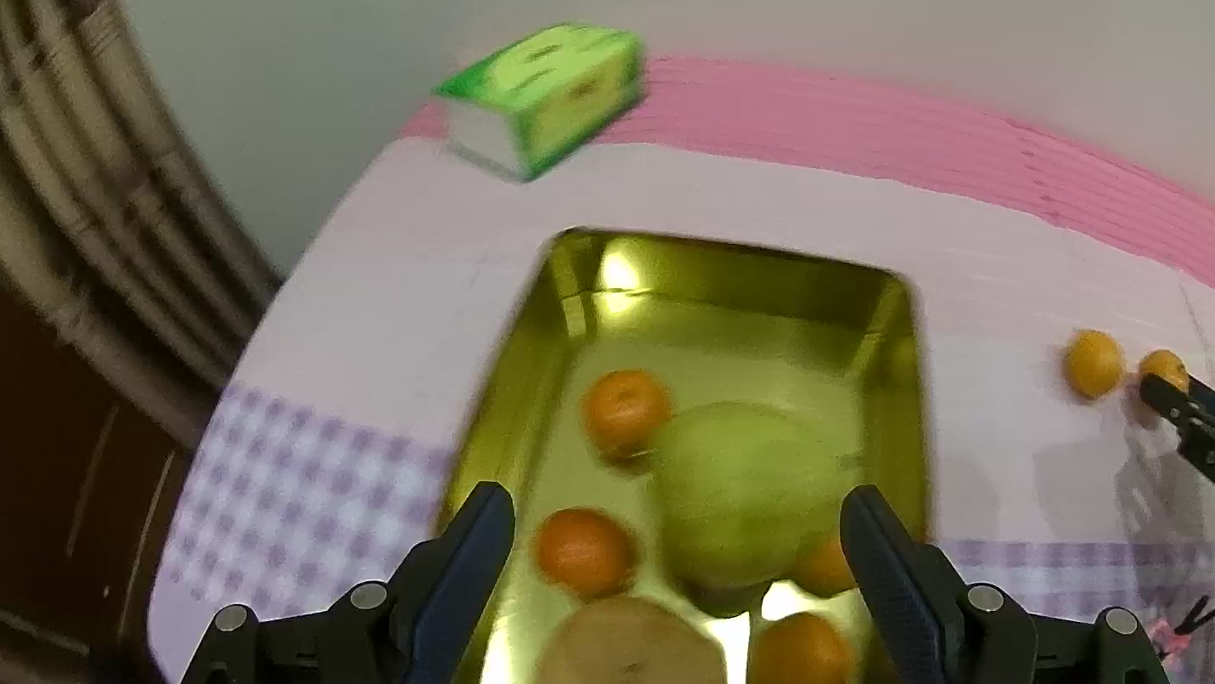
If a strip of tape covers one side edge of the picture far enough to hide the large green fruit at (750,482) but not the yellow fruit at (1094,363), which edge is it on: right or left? left
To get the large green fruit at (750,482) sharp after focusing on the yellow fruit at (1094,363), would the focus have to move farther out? no
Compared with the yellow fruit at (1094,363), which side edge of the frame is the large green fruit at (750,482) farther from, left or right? right
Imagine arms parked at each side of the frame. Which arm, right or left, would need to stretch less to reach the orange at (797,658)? right
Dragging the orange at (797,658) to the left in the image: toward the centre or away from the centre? toward the centre
